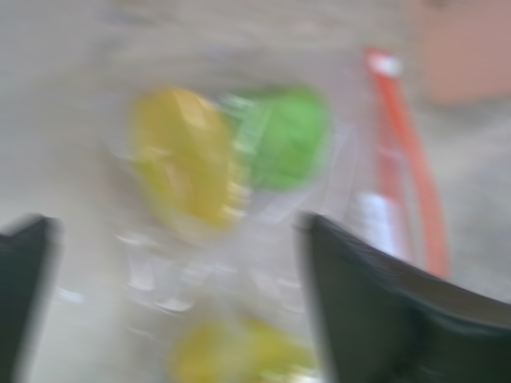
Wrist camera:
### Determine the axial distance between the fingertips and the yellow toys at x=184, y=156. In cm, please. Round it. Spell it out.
Eight centimetres

